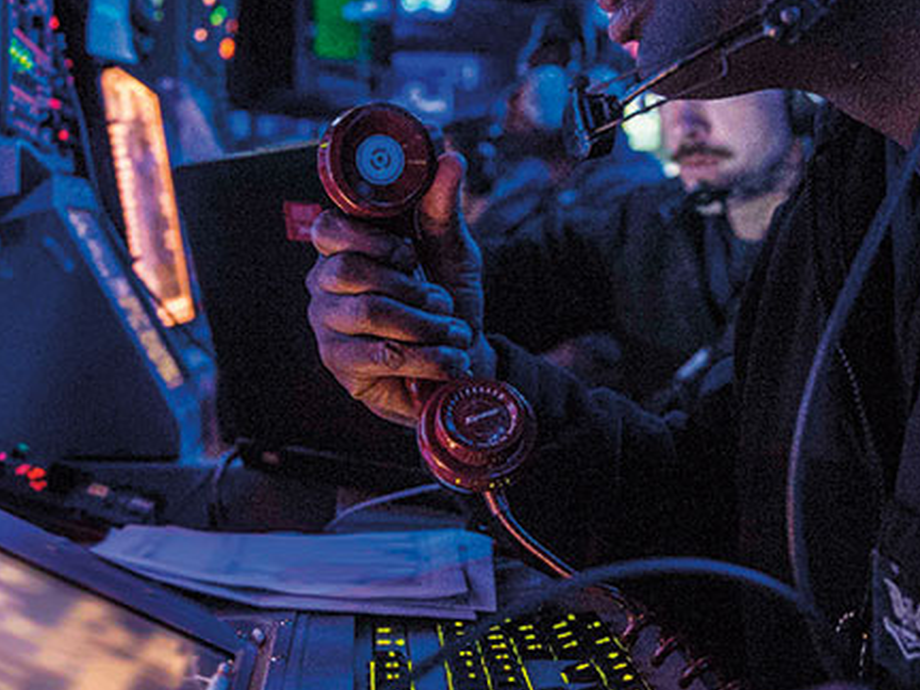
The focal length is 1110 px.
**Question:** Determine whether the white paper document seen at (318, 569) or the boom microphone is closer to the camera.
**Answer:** boom microphone

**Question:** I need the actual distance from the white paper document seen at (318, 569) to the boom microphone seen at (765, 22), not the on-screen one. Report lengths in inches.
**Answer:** 13.5

